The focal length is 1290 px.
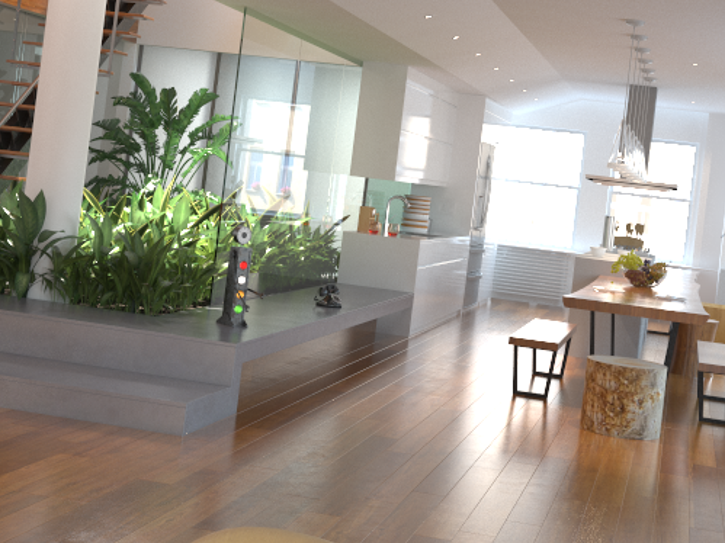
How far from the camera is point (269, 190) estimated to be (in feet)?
29.5

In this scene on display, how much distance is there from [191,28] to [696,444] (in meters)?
6.57

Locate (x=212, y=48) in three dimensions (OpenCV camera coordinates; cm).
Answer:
(-137, -205, 1180)

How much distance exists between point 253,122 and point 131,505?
160 inches

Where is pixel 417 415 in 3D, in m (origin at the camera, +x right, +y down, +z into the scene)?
(0.31, 0.80, 7.26)

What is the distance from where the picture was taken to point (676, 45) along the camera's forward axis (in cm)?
932

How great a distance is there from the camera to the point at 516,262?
51.3 feet

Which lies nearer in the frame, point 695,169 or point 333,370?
point 333,370

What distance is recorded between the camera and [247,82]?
325 inches

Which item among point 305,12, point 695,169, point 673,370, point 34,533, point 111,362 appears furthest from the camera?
point 695,169

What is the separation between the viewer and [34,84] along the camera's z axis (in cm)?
857

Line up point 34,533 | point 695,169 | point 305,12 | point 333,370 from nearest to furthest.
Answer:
point 34,533
point 305,12
point 333,370
point 695,169

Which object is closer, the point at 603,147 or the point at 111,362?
the point at 111,362

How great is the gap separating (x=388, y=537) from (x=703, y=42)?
547 cm

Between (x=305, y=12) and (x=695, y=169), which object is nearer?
(x=305, y=12)

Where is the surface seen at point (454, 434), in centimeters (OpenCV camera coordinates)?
(48, 85, 683)

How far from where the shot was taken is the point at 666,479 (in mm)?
6259

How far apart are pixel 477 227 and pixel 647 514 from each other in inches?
325

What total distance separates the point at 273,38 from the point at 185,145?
3556 millimetres

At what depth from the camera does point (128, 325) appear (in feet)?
22.6

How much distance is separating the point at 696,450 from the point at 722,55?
12.2 ft

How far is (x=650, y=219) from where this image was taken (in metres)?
15.4

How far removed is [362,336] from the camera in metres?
10.5
